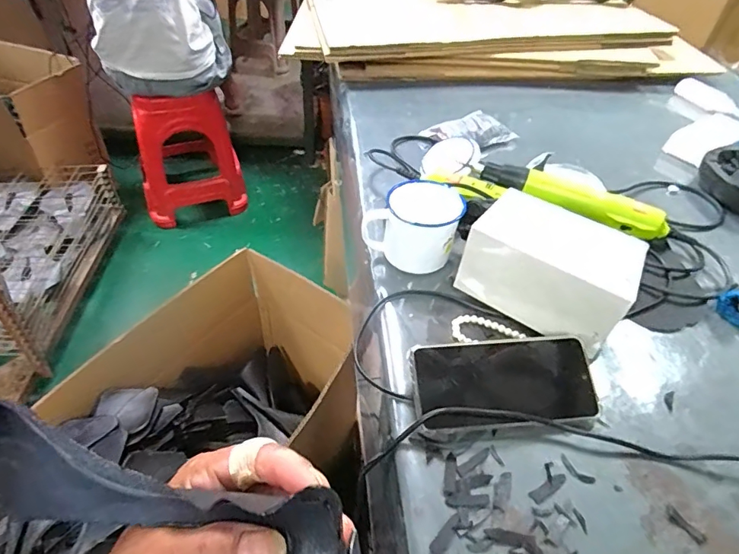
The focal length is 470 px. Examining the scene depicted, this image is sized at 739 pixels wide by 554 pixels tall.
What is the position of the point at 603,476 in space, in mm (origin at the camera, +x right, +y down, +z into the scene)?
(195, 168, 421)

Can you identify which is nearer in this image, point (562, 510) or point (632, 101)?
point (562, 510)

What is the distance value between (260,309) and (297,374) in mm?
203

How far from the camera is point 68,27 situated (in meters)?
1.708

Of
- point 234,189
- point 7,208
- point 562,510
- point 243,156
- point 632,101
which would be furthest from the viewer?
point 243,156

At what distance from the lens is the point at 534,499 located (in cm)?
40.1

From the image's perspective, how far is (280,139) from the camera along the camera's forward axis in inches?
88.15

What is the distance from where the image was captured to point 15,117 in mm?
1506

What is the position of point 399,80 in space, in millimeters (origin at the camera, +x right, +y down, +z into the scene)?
(59, -407, 989)

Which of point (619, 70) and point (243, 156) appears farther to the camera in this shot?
point (243, 156)

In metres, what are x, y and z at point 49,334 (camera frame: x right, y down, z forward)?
(-0.943, 0.169, 1.301)

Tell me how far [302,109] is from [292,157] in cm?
23.3

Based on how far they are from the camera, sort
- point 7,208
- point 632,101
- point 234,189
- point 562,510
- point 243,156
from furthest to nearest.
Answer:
point 243,156, point 234,189, point 7,208, point 632,101, point 562,510

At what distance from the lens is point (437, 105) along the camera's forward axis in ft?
3.068

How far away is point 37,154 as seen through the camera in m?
1.570

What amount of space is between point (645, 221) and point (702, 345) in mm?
164

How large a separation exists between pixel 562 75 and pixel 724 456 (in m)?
0.779

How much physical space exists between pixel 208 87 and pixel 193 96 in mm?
63

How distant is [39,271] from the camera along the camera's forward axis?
4.261 ft

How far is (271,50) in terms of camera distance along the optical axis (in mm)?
2468

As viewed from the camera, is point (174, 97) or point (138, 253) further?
point (138, 253)

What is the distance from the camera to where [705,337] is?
0.544m

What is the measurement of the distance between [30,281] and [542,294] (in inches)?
54.10
